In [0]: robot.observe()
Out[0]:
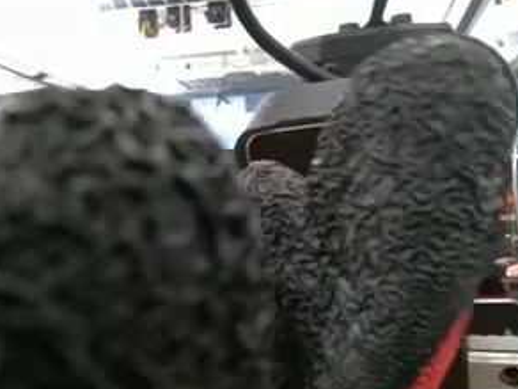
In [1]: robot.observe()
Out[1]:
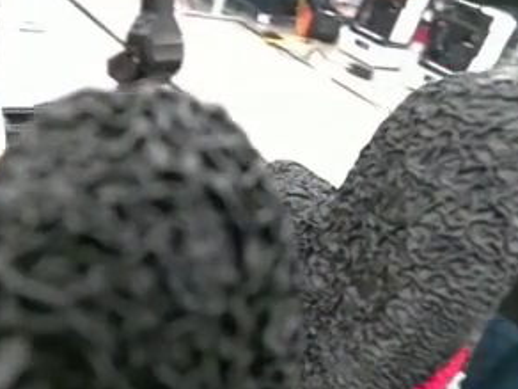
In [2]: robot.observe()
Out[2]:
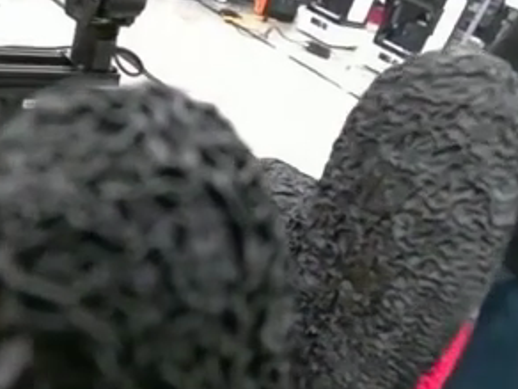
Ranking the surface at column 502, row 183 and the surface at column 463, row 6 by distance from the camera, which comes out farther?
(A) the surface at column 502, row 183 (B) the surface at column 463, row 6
B
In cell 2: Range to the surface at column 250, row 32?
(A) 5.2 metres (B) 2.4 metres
A
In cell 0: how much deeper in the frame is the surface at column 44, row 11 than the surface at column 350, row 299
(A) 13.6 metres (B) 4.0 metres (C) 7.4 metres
B
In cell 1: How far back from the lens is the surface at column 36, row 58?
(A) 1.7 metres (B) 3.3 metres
B
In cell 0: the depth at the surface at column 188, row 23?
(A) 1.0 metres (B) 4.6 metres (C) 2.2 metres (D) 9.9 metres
B
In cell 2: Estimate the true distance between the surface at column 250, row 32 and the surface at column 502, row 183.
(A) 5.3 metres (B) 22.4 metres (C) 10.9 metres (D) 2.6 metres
A
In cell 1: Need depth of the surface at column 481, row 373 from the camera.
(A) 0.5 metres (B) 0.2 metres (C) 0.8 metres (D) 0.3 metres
C
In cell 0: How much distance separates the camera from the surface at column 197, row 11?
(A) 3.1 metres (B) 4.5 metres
B
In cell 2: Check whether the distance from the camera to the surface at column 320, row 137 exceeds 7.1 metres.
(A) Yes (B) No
B
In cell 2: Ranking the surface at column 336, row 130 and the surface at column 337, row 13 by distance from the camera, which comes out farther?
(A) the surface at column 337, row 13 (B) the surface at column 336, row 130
A
